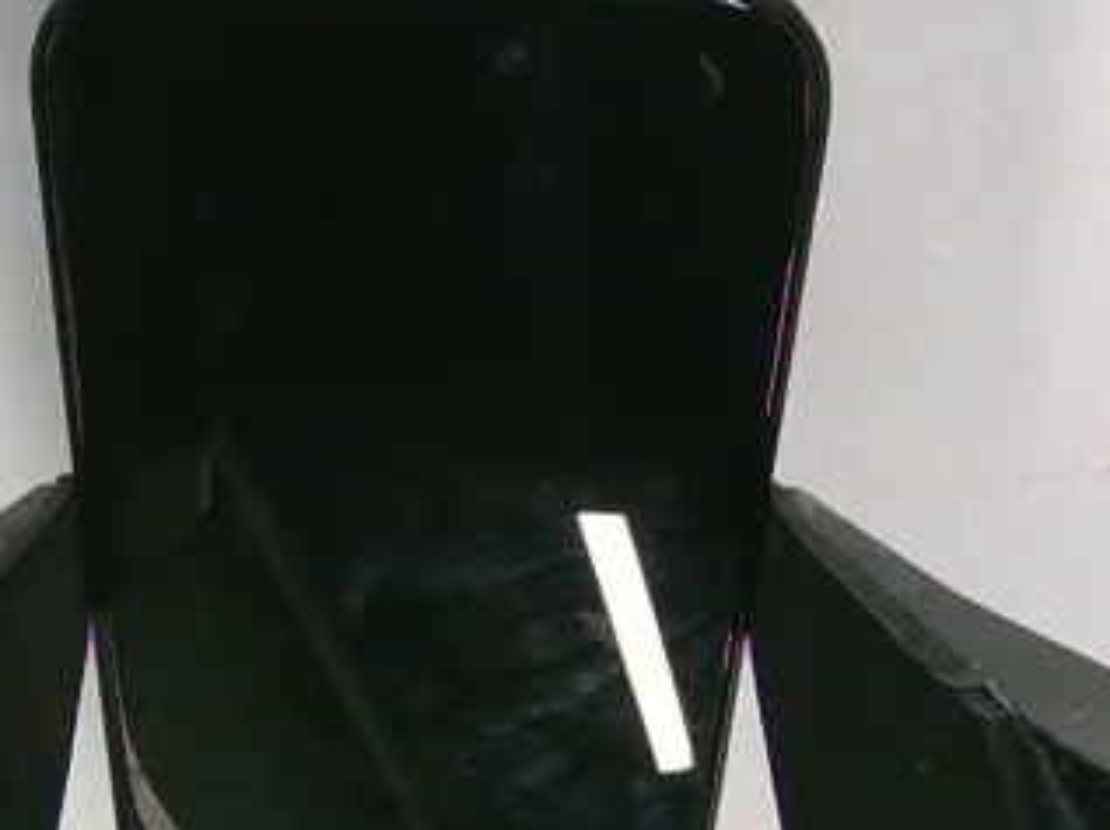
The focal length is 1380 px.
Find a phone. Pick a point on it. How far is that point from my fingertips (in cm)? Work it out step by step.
Where the fingertips would meet: at (424, 525), depth: about 14.9 cm
Phone: at (425, 239), depth: about 12.9 cm
Ahead = object depth - fingertip depth = 12.9 - 14.9 = -2.0 cm
Right of the fingertips: about 0.0 cm
Down from the fingertips: about -2.9 cm
Total distance = sqrt(ahead^2 + right^2 + down^2) = sqrt((-2.0)^2 + 0.0^2 + (-2.9)^2) = 3.5 cm
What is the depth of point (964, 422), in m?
0.18
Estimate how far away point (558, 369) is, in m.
0.13
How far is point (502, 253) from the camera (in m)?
0.13
